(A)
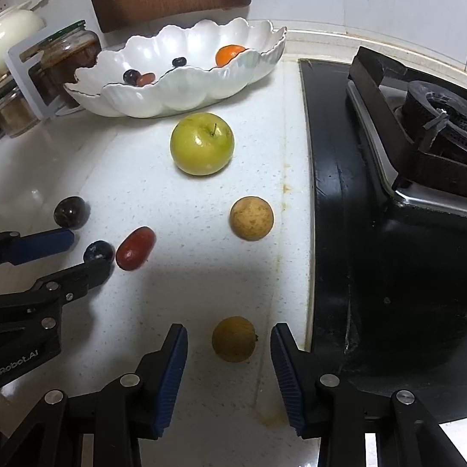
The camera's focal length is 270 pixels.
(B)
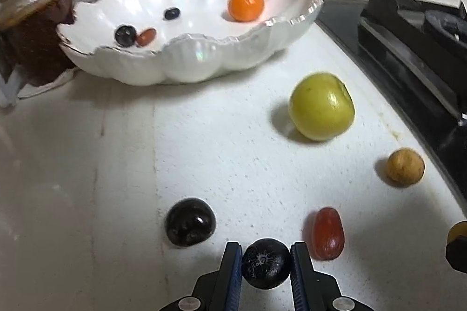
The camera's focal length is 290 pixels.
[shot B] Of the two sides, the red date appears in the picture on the right.
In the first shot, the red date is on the left.
